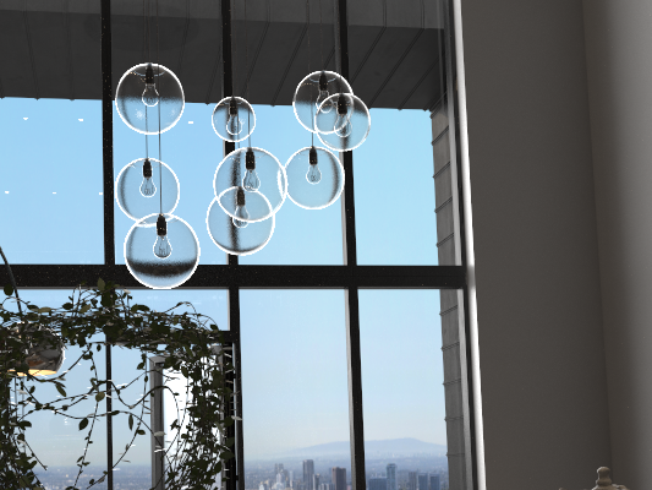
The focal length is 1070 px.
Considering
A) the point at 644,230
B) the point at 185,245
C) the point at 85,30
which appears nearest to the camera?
the point at 185,245

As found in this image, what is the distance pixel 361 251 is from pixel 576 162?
5.66 feet

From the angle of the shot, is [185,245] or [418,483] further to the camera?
[418,483]

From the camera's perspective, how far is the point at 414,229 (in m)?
7.98

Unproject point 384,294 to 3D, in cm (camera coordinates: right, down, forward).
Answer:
(43, 37, 782)

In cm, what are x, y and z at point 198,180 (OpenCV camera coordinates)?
(-91, -45, 773)

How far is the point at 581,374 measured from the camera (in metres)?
7.71

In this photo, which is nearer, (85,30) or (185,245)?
(185,245)

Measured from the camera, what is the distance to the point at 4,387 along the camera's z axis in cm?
141

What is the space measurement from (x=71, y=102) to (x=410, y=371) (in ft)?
10.1

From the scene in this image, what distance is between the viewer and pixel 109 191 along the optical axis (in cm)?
747

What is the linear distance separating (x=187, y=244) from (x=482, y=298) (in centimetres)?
463

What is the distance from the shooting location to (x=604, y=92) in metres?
7.95

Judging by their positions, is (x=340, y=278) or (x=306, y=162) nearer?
(x=306, y=162)

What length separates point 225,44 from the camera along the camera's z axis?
7887 mm

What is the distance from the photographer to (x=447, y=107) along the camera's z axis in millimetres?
8255

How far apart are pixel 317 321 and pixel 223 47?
6.82ft

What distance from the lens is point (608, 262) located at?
7.79 metres

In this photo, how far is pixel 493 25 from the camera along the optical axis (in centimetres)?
818

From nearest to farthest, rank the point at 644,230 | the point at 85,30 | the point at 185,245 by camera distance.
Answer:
1. the point at 185,245
2. the point at 644,230
3. the point at 85,30

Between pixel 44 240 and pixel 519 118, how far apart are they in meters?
3.53

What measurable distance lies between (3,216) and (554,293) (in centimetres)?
394

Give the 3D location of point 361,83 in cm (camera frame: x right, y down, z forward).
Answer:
(26, -118, 815)
